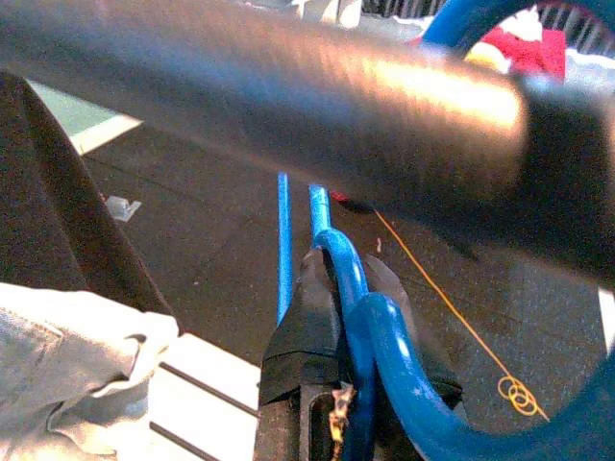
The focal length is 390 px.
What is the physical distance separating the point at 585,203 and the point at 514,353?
1.10 metres

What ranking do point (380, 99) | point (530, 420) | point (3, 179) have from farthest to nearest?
1. point (530, 420)
2. point (3, 179)
3. point (380, 99)

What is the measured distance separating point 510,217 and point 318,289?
38 millimetres

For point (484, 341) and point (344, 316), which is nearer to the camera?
point (344, 316)

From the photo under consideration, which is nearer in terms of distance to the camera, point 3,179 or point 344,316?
point 344,316

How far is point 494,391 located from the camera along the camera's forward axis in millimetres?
922

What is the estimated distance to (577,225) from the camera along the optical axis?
0.211 feet

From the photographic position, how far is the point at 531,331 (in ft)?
3.43

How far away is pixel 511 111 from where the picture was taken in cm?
6.3

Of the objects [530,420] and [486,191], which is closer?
[486,191]

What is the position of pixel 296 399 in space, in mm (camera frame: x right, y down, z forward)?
(-2, 27, 61)

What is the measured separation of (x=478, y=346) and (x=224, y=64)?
3.613 ft

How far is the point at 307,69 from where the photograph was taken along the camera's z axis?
0.209 feet

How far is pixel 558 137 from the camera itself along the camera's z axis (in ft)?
0.20

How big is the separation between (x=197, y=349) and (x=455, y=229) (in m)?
0.98

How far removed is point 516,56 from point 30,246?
134.5 centimetres

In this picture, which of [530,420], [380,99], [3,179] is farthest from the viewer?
[530,420]

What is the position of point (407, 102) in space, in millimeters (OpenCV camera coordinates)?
(16, -20, 63)

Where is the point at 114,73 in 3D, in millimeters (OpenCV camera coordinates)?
(-34, -27, 68)

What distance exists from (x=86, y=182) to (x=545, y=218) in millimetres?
403

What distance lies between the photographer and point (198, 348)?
953 millimetres

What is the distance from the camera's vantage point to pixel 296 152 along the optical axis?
0.07 m

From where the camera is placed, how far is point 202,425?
0.85m
